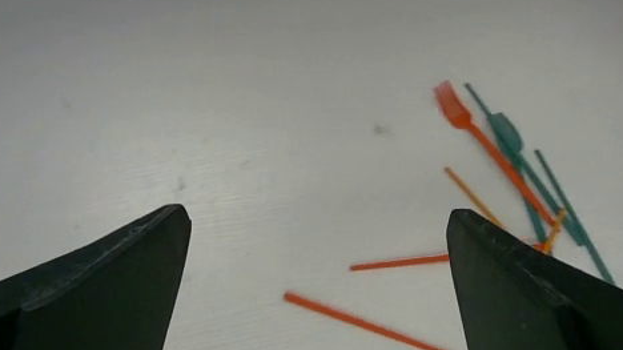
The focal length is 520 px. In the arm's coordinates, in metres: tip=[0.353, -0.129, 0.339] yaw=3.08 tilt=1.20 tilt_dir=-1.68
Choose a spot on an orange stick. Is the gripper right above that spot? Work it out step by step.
Orange stick: at (293, 297)
Where the gripper would land: (286, 290)
Offset right in the image ≈ 0.005 m
Offset up in the image ≈ -0.006 m
Image right, in the arm's axes = (cos(yaw), sin(yaw)) = (cos(3.08), sin(3.08)) = (-0.998, 0.062)
Image up, in the arm's axes = (-sin(yaw), cos(yaw)) = (-0.062, -0.998)
Move = offset right * image right + offset up * image up = 0.005 * (-0.998, 0.062) + (-0.006) * (-0.062, -0.998) = (-0.005, 0.006) m
New position = tip + move = (0.353, -0.129) + (-0.005, 0.006) = (0.348, -0.123) m
Distance to move = sqrt((-0.005)^2 + 0.006^2) = 0.008 m
Lined up (within 0.02 m)? 0.008 < 0.02, so yes
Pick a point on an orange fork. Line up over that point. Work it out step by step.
Orange fork: at (458, 116)
Where the gripper would land: (286, 290)
Offset right in the image ≈ 0.161 m
Offset up in the image ≈ 0.167 m
Image right, in the arm's axes = (cos(yaw), sin(yaw)) = (cos(3.08), sin(3.08)) = (-0.998, 0.062)
Image up, in the arm's axes = (-sin(yaw), cos(yaw)) = (-0.062, -0.998)
Move = offset right * image right + offset up * image up = 0.161 * (-0.998, 0.062) + 0.167 * (-0.062, -0.998) = (-0.171, -0.157) m
New position = tip + move = (0.353, -0.129) + (-0.171, -0.157) = (0.182, -0.286) m
Distance to move = sqrt((-0.171)^2 + (-0.157)^2) = 0.232 m
Lined up before the move (within 0.02 m)? 0.232 >= 0.02, so no
